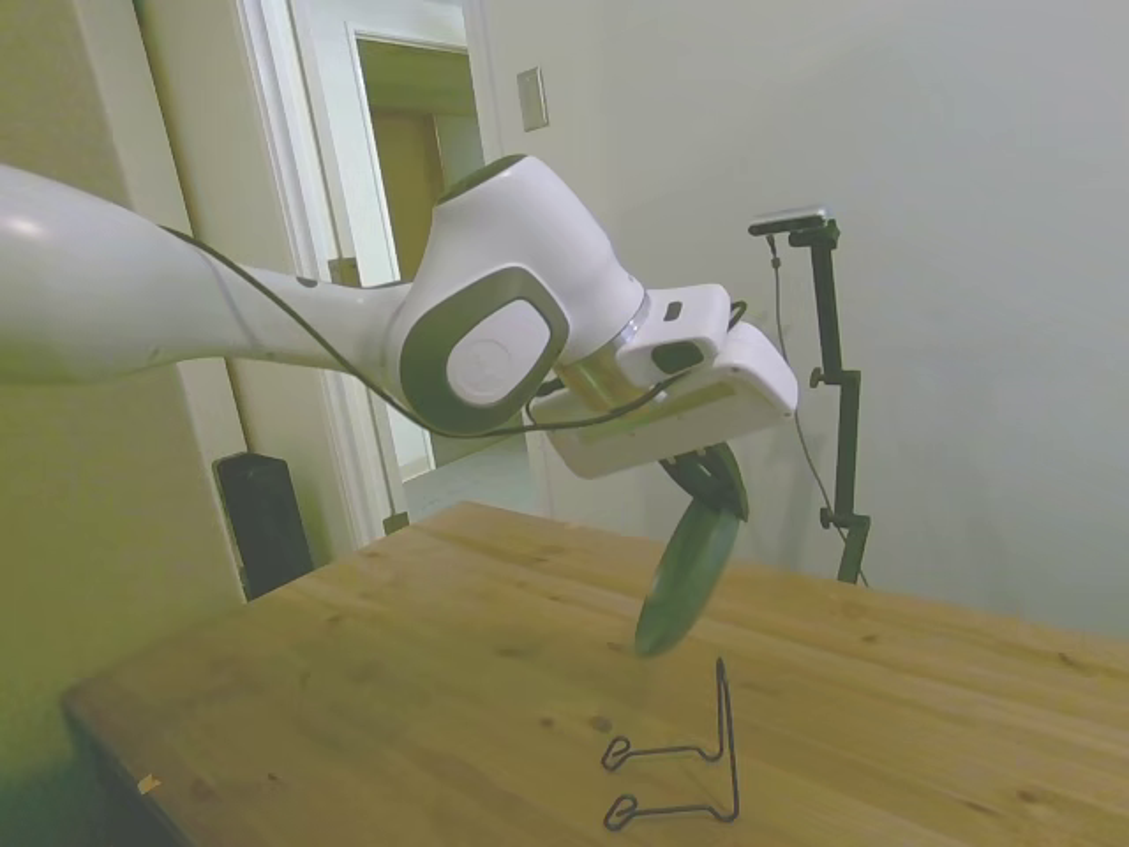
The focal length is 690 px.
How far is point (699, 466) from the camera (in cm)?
55.0
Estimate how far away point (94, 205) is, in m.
0.340
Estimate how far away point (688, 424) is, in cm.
51.2
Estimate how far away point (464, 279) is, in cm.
41.5
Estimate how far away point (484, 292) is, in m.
0.408
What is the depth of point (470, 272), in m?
0.416
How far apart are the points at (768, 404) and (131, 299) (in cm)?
38.5
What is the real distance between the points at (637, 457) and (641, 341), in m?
0.125
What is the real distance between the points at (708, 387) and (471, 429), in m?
0.171
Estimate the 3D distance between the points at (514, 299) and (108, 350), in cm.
21.2
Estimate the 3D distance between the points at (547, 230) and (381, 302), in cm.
14.6
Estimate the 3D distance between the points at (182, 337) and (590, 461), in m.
0.307
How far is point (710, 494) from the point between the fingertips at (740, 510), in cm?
3.9
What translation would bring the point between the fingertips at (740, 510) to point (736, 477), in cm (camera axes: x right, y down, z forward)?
-0.9, -3.0, -2.3
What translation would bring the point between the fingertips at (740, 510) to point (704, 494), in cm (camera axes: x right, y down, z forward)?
-3.4, -1.5, -1.8
